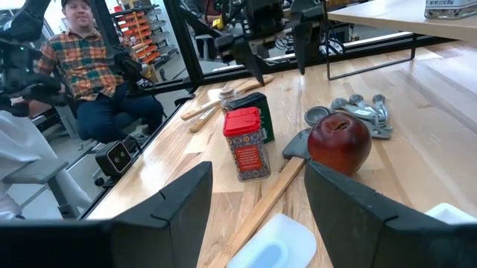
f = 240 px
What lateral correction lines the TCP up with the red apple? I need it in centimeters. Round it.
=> 10 centimeters to the right.
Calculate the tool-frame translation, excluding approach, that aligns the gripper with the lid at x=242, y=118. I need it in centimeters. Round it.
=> 1 centimeter to the left, 3 centimeters down.
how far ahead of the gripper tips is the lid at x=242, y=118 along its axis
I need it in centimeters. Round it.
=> Approx. 20 centimeters.
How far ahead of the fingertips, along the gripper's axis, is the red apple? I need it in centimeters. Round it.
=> Approx. 14 centimeters.
